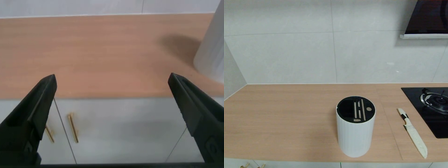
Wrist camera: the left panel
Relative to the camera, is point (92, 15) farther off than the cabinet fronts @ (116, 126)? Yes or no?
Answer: yes
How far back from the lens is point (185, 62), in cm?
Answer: around 47.5 centimetres
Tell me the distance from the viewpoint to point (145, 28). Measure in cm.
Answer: around 67.3 centimetres
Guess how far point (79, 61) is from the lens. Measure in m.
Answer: around 0.465 metres
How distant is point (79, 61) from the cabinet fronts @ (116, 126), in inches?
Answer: around 9.3 inches
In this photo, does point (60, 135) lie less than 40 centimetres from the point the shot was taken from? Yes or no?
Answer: no
